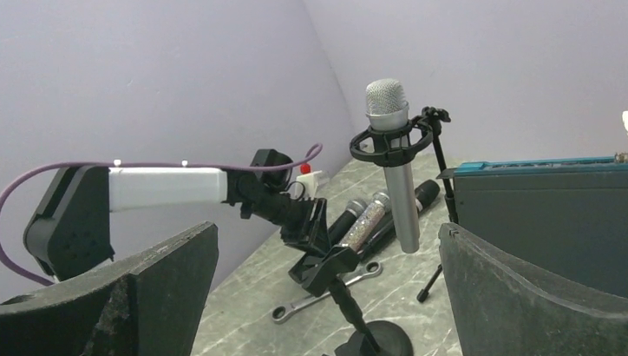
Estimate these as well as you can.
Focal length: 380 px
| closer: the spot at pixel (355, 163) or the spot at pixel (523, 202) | the spot at pixel (523, 202) |
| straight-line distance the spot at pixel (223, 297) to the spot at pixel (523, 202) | 26.7 in |
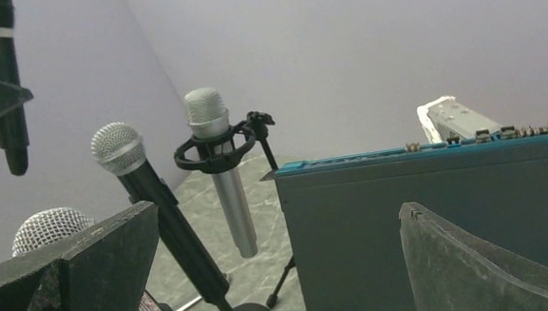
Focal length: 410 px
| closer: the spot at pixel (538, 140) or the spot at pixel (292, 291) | the spot at pixel (538, 140) |
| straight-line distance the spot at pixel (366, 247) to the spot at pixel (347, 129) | 17.7 in |
